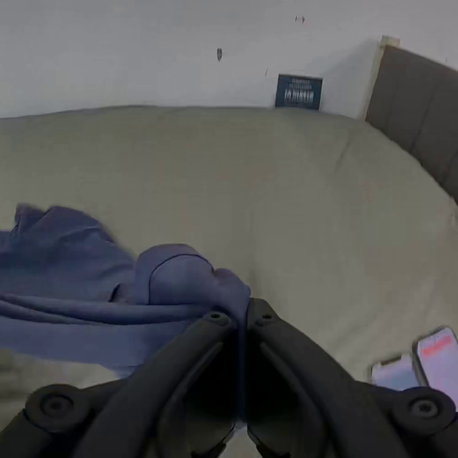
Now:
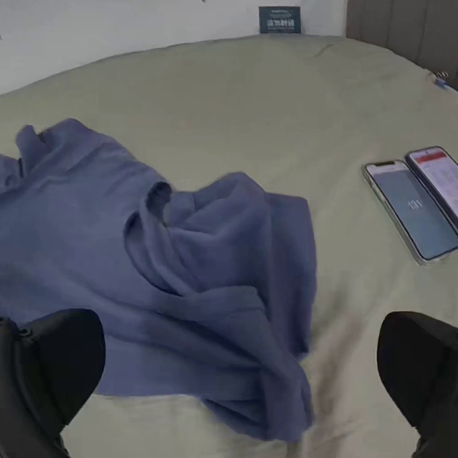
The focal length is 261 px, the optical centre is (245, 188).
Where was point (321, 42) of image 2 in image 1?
[340, 137]
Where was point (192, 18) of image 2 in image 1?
[205, 76]
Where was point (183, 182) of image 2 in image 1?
hidden
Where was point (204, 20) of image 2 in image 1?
[218, 81]
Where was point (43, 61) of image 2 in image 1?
[41, 94]
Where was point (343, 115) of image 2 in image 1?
[360, 287]
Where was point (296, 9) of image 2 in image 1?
[318, 81]
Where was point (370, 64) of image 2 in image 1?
[395, 189]
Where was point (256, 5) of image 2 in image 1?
[276, 72]
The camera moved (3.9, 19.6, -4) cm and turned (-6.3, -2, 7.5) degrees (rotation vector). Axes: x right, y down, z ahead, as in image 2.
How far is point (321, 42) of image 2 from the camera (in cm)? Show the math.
In image 1: (340, 137)
Lens distortion: too large to triangulate
Depth ≈ 70.2 cm
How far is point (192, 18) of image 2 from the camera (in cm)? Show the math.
In image 1: (205, 76)
Lens distortion: too large to triangulate
Depth ≈ 88.2 cm
